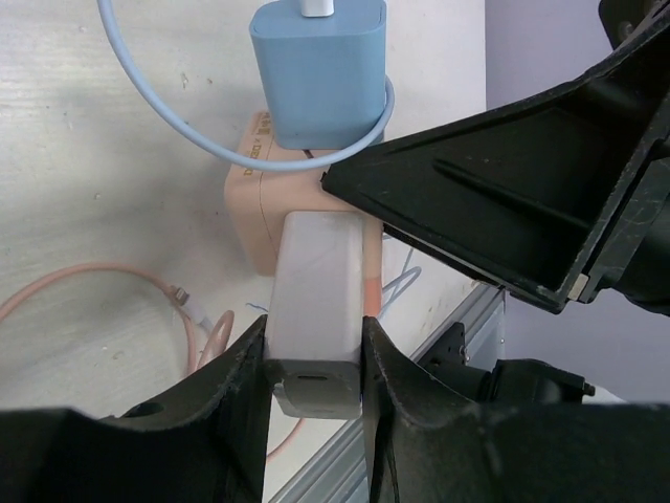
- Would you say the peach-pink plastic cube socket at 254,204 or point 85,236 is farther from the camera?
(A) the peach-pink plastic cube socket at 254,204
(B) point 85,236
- B
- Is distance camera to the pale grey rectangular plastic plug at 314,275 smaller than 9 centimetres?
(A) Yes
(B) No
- B
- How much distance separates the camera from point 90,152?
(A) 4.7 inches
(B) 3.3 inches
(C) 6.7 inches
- C
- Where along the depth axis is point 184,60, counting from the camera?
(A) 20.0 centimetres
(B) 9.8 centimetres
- A
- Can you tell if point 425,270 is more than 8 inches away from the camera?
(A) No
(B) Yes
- B
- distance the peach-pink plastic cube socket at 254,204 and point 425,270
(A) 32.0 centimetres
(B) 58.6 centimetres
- A
